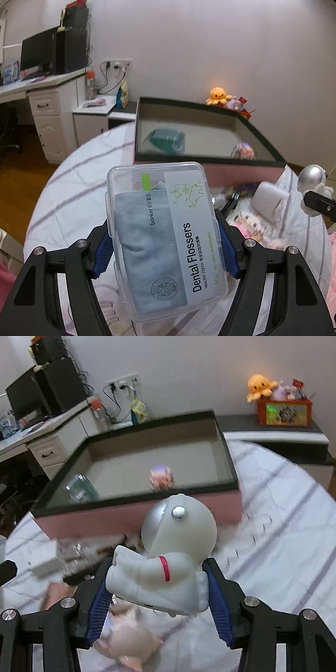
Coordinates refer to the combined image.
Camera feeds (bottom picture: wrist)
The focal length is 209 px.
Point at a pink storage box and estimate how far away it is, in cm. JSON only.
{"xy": [96, 521], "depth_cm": 25.1}
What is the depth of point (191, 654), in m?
0.14
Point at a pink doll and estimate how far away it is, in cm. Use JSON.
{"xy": [128, 641], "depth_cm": 13.5}
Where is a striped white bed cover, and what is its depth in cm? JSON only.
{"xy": [280, 536], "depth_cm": 19.2}
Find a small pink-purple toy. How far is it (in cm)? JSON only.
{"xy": [161, 478], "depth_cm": 23.4}
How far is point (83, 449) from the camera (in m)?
0.41
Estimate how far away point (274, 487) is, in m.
0.24
